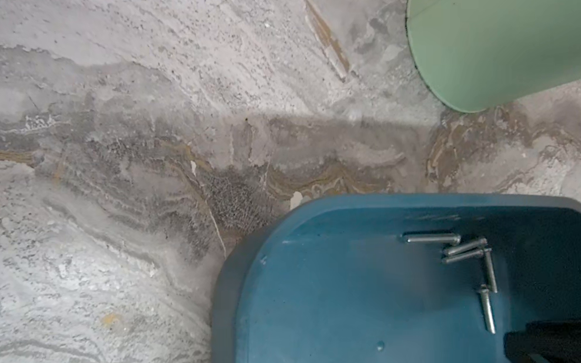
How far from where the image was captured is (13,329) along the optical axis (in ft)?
0.498

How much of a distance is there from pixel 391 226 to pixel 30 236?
0.190m

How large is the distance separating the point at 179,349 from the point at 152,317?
2.1cm

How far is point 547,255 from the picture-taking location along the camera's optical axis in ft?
0.877

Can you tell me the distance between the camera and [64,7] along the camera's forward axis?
0.175 meters

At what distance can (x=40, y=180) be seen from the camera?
0.163 meters

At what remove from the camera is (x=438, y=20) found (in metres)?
0.254

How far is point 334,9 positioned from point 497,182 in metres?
0.168

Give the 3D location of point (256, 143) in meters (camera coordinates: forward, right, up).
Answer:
(0.216, -0.020, 0.018)

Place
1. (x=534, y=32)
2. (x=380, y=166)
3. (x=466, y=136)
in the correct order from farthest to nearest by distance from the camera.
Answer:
1. (x=466, y=136)
2. (x=380, y=166)
3. (x=534, y=32)

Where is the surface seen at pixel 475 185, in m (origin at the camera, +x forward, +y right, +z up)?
(0.297, 0.127, -0.005)

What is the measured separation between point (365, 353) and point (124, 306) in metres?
0.141

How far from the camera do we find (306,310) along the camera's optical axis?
0.216 m

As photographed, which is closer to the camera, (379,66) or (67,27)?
(67,27)

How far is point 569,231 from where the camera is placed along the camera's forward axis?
25.0 centimetres

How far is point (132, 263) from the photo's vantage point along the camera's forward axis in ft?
0.585

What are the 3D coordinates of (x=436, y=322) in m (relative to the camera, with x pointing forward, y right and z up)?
(0.263, 0.093, -0.087)

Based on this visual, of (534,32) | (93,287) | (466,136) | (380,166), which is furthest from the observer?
(466,136)

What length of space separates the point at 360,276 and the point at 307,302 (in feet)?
0.126

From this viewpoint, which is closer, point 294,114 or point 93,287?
point 93,287

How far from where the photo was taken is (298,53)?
234 mm

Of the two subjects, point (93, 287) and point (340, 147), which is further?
point (340, 147)

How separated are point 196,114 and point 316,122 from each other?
0.072 m
